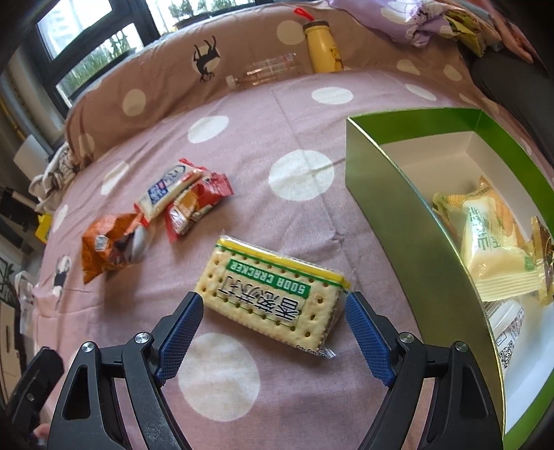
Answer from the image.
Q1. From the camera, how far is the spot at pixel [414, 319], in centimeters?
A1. 12.0 cm

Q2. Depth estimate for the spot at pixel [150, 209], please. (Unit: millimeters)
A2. 203 mm

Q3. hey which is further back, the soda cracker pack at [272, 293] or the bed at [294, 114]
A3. the bed

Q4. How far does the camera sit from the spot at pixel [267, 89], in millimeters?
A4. 328 mm

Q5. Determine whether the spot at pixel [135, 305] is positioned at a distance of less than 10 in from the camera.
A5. yes

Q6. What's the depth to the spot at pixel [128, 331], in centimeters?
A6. 15.7 cm

